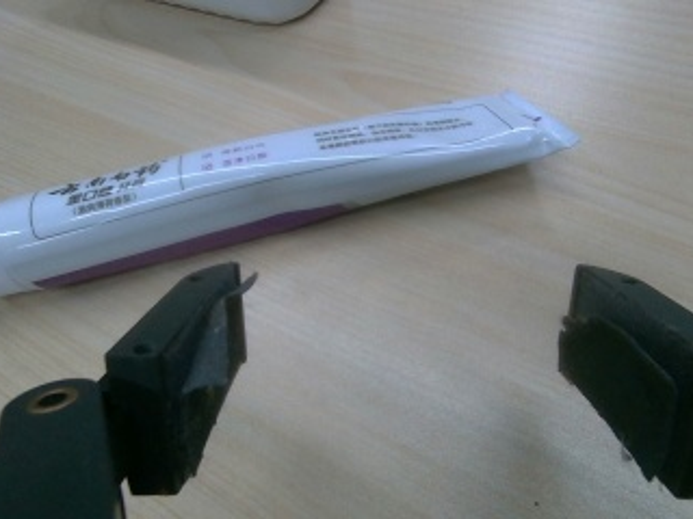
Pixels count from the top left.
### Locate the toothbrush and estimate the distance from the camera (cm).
Not visible.

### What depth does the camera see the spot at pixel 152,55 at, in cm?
23.2cm.

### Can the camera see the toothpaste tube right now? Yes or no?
Yes.

